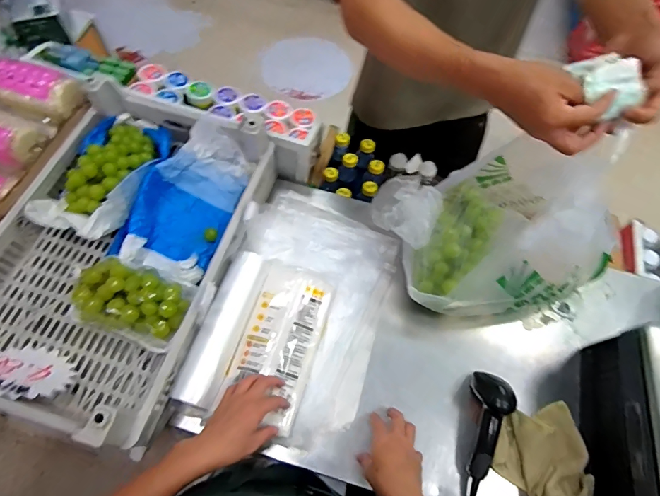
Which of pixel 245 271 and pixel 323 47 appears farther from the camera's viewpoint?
pixel 323 47

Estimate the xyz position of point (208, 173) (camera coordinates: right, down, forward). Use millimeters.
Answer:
(-249, -152, 820)

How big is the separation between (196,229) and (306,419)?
39.8 cm

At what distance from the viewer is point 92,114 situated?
0.787 meters

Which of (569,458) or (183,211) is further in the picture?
(183,211)

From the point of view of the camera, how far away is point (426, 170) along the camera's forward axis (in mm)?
963

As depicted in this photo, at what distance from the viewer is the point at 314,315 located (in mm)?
699

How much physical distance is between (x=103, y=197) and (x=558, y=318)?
2.776ft

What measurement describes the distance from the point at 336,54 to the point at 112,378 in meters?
1.896

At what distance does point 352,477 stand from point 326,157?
0.663 m

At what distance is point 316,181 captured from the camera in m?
0.949

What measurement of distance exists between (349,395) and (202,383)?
238 millimetres

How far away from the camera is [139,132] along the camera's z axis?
2.643 feet

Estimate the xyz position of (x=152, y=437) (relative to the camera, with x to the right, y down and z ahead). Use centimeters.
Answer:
(-27.2, 29.1, 61.6)

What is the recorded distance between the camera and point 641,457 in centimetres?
53.9

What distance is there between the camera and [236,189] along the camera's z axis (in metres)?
0.771

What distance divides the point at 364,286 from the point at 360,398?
197 mm

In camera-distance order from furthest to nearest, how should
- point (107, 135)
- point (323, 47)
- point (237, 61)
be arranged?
point (237, 61), point (323, 47), point (107, 135)

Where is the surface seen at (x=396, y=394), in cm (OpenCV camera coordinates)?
(11.2, 24.8, 68.2)

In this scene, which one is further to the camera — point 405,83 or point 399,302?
point 405,83

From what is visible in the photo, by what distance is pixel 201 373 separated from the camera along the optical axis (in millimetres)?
625

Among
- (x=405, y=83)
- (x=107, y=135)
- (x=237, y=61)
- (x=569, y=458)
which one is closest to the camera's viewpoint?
(x=569, y=458)

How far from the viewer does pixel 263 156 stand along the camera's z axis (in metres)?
0.759
